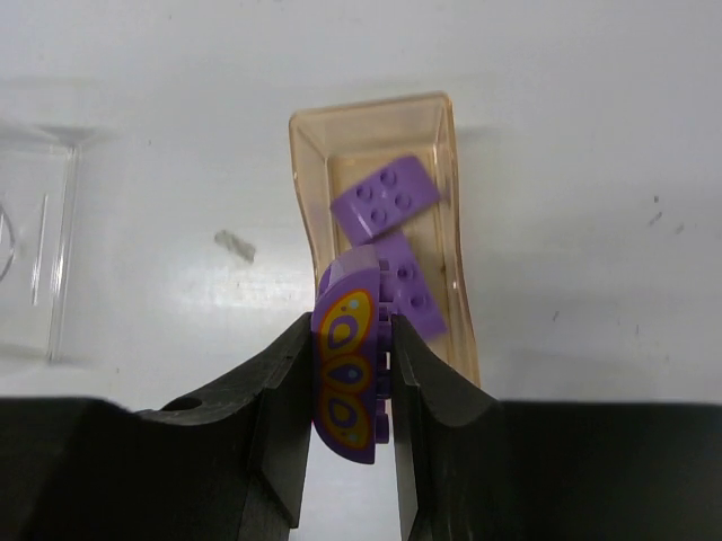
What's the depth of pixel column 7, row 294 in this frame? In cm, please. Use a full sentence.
Looking through the camera, pixel column 7, row 294 is about 30.7 cm away.

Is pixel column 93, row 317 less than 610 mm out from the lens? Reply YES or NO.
YES

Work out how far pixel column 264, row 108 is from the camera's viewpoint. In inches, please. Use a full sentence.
From where the picture was taken, pixel column 264, row 108 is about 11.3 in away.

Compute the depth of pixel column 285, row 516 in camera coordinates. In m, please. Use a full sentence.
Measured from the camera, pixel column 285, row 516 is 0.090 m away.

